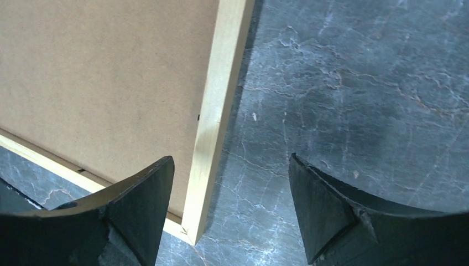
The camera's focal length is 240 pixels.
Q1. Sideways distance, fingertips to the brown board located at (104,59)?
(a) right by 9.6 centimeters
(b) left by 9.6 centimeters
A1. (b)

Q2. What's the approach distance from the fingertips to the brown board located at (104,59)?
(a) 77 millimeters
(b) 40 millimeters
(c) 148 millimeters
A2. (a)

